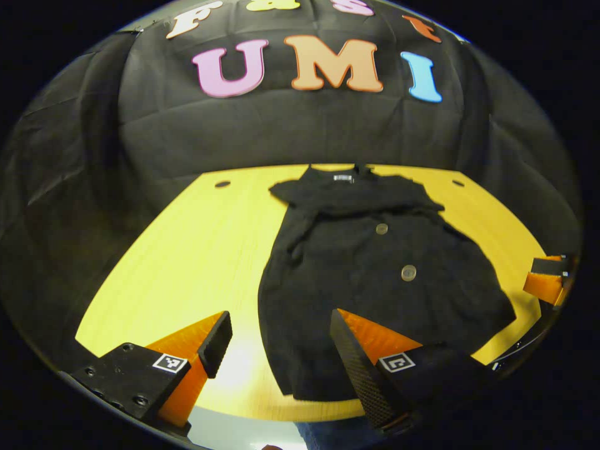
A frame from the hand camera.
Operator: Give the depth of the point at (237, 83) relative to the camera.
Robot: 51.9 cm.
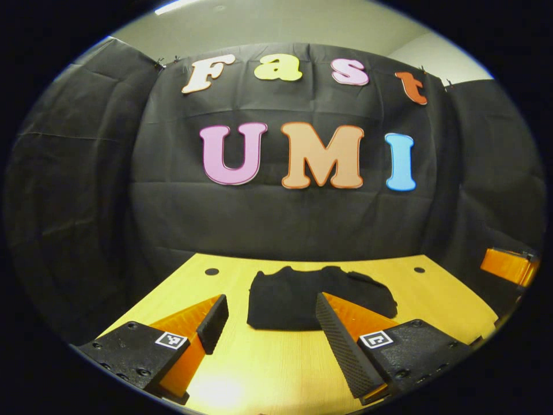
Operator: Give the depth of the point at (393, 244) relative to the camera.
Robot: 71.5 cm.
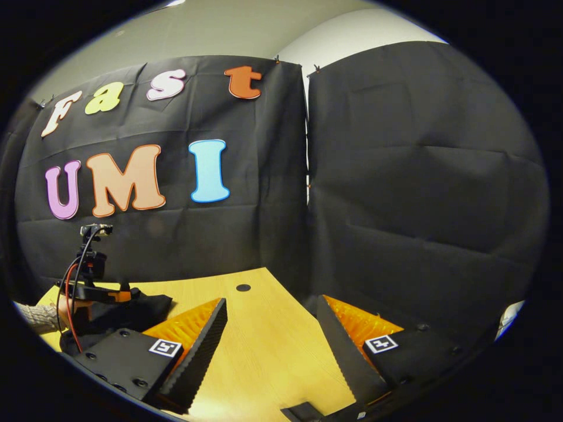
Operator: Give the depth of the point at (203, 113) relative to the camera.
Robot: 71.7 cm.
